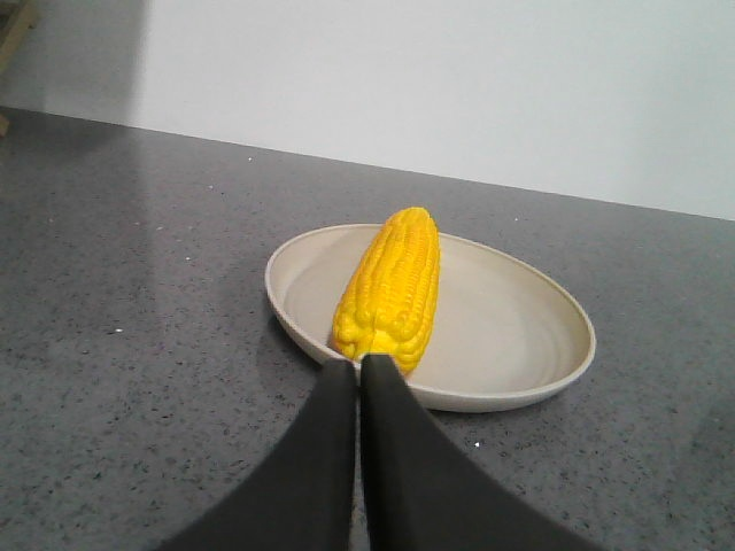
Which one is deeper in the image, the spot at pixel (269, 450) or the spot at pixel (455, 168)?
a: the spot at pixel (269, 450) b: the spot at pixel (455, 168)
Answer: b
Which one is deeper in the image, the spot at pixel (566, 132) or the spot at pixel (302, 247)?
a: the spot at pixel (302, 247) b: the spot at pixel (566, 132)
Answer: b
Which one is deeper in the image, the spot at pixel (262, 321) or the spot at pixel (89, 126)?
a: the spot at pixel (262, 321) b: the spot at pixel (89, 126)
Answer: b
Estimate how far from the lens the spot at pixel (422, 77) is.
a: 307 millimetres b: 3125 millimetres c: 665 millimetres d: 1441 millimetres
Answer: c
